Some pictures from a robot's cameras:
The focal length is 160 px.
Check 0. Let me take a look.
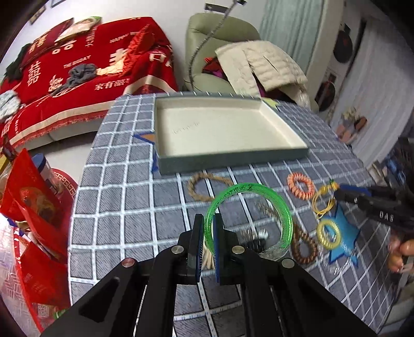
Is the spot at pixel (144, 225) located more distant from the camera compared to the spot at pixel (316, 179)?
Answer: No
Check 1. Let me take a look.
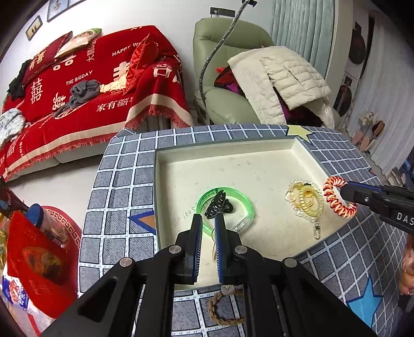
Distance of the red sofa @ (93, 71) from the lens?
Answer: Roughly 85.0 centimetres
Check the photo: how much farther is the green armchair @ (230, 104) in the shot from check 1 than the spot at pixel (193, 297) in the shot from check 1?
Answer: Roughly 46.5 centimetres
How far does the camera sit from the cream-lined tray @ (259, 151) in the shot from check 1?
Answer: Roughly 30.5 centimetres
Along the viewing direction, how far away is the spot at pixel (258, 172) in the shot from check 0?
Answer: Roughly 25.1 centimetres
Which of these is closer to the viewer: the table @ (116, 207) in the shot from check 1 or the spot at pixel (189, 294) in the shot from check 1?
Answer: The spot at pixel (189, 294) in the shot from check 1
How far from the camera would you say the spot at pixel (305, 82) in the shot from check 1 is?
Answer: Roughly 48.6 centimetres
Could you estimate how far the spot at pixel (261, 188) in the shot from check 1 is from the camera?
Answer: Roughly 24.6 centimetres
